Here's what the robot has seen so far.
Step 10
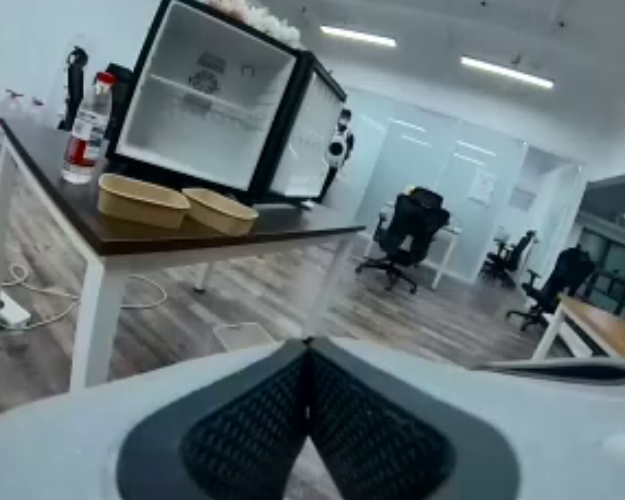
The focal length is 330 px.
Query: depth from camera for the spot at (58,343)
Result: 1.12 metres
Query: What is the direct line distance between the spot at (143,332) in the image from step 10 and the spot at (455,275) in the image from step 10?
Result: 4.61 metres
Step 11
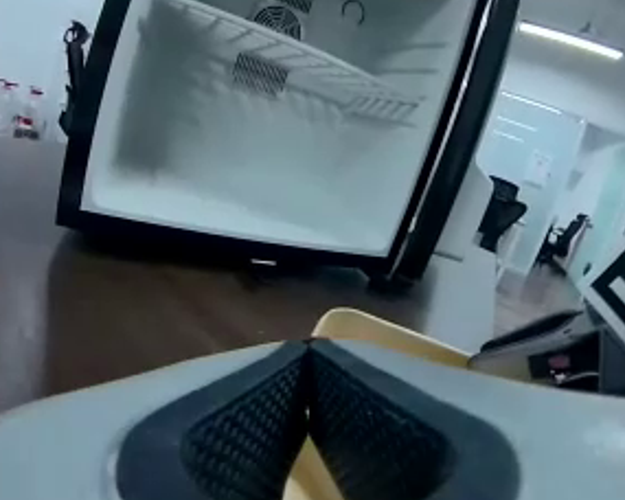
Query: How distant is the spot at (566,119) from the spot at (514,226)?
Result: 2.06 metres
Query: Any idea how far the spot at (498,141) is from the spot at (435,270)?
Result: 4.45 metres
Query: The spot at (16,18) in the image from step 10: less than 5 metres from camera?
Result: yes
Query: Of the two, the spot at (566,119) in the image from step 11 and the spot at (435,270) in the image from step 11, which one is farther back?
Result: the spot at (566,119) in the image from step 11
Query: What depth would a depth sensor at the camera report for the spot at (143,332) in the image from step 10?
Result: 1.43 metres
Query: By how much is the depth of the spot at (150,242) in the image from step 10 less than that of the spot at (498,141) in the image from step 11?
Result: 3.59 metres
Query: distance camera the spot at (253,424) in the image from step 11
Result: 0.09 metres
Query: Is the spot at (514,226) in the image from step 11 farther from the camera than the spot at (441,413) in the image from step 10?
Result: yes
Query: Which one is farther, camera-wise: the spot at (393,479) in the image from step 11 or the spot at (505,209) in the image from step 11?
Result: the spot at (505,209) in the image from step 11
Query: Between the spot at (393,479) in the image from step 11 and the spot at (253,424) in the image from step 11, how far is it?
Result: 0.04 metres
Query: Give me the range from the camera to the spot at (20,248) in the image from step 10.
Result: 1.45 metres
